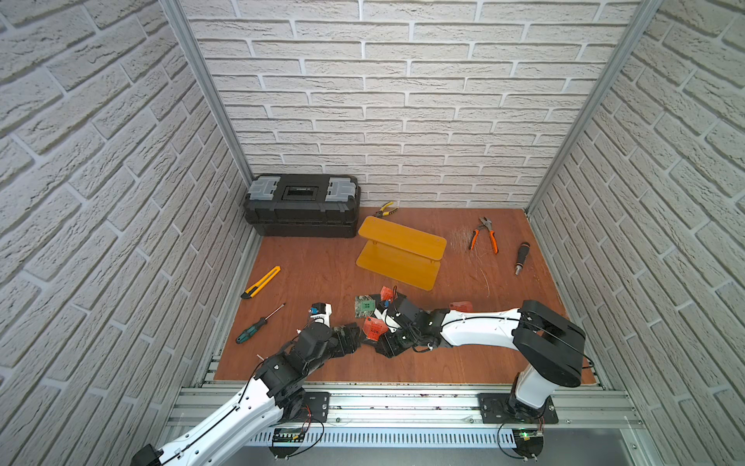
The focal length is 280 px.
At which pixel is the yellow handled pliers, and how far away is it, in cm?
(381, 213), 121.2 cm
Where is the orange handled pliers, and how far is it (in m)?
(485, 223), 1.167 m
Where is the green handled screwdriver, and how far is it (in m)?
(246, 334), 0.858 m
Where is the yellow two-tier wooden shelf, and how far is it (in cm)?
(394, 250), 94.2 cm
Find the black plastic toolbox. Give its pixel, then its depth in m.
(287, 204), 1.007 m
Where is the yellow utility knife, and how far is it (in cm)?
(250, 292), 96.1 cm
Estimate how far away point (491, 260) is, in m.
1.068
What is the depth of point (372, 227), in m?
0.981
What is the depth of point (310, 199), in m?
1.011
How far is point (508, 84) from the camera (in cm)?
87.1
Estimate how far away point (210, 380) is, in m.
0.816
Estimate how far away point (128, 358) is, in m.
0.611
